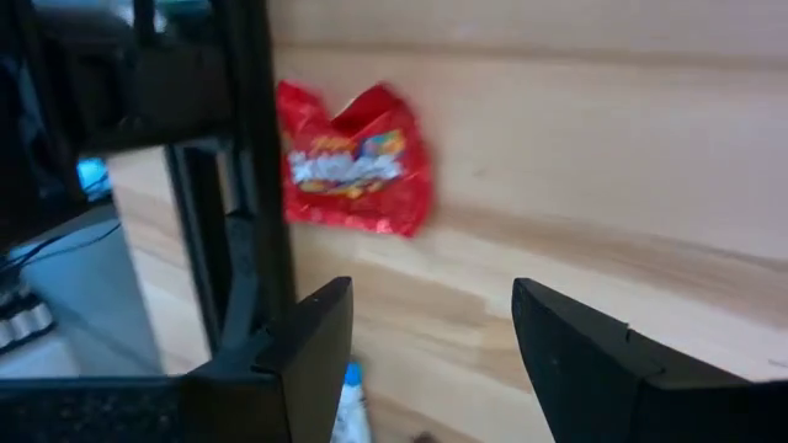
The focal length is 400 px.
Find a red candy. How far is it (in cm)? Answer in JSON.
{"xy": [355, 163], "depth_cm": 16.7}
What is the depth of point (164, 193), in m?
0.278
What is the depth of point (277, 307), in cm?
23.0
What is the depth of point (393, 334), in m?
0.212
